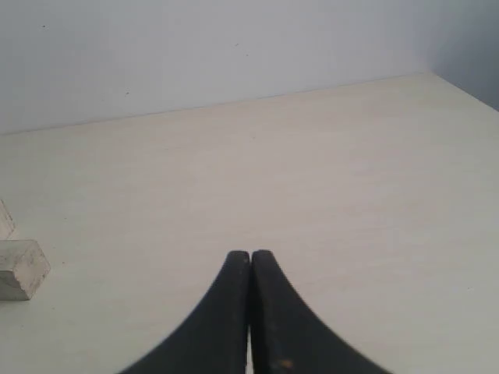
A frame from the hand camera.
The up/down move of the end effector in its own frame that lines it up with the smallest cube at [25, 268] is 4.9 inches down.
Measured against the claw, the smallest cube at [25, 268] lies left.
